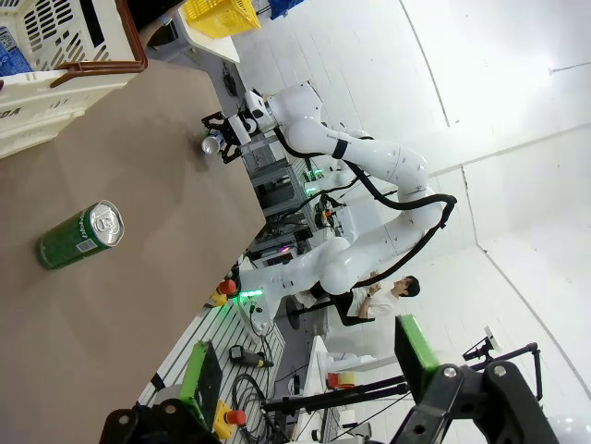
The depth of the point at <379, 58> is 3.82 m.
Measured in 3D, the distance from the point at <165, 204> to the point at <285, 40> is 4.23 m.
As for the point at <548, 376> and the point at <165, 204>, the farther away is the point at <548, 376>.
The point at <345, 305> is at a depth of 3.48 m.
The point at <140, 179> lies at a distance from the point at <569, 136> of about 5.18 m.
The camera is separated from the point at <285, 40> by 3.96 m.
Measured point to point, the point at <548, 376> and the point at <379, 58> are 4.03 m apart.
